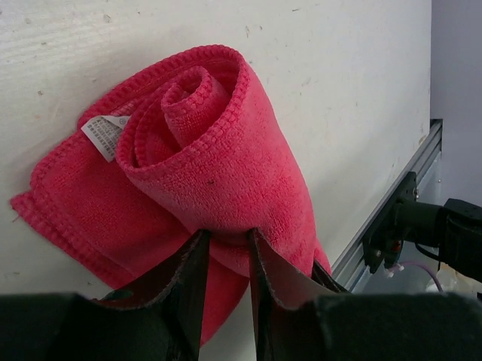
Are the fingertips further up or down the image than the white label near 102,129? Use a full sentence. In the image, the fingertips appear further down.
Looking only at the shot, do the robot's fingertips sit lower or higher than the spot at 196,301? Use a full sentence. The robot's fingertips are higher in the shot.
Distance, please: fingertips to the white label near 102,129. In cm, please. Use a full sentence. From the fingertips, the distance to the white label near 102,129 comes to 7.7 cm.
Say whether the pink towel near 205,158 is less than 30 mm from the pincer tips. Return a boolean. false
